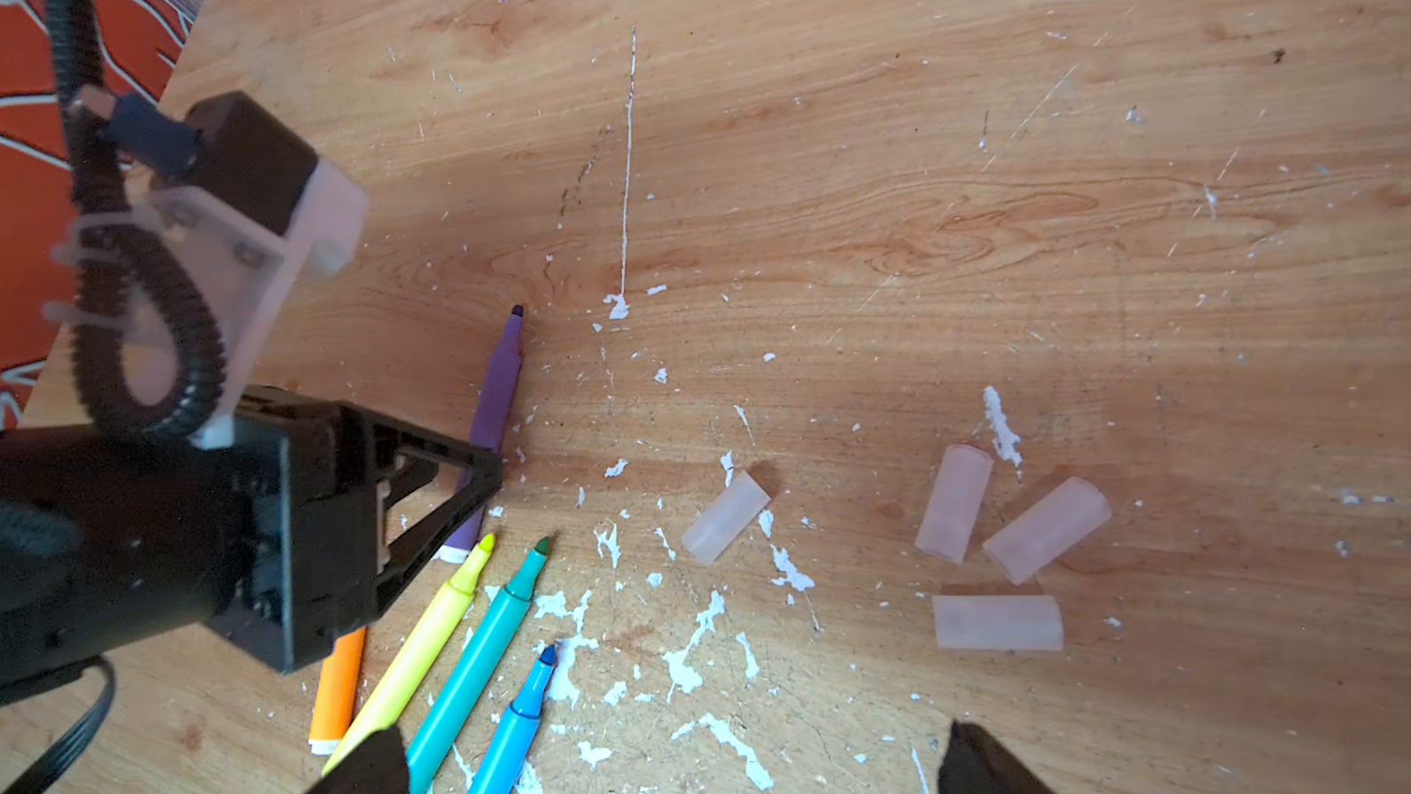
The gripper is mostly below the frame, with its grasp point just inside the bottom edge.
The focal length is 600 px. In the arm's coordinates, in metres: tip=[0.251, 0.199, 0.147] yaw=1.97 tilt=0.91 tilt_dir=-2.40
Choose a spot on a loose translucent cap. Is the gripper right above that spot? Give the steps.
Loose translucent cap: pixel (724, 516)
Where the gripper would land: (831, 715)
Error right in the image ≈ -0.033 m
Error up in the image ≈ 0.066 m
Image right, in the arm's axes = (cos(yaw), sin(yaw)) = (cos(1.97), sin(1.97)) = (-0.389, 0.921)
Image up, in the arm's axes = (-sin(yaw), cos(yaw)) = (-0.921, -0.389)
Move = error right · image right + error up · image up = -0.033 · (-0.389, 0.921) + 0.066 · (-0.921, -0.389) = (-0.048, -0.056) m
New position = tip + move = (0.251, 0.199) + (-0.048, -0.056) = (0.203, 0.143) m
Length of the move = √((-0.048)² + (-0.056)²) = 0.074 m
Lined up (within 0.02 m)? 0.074 ≥ 0.02, so no
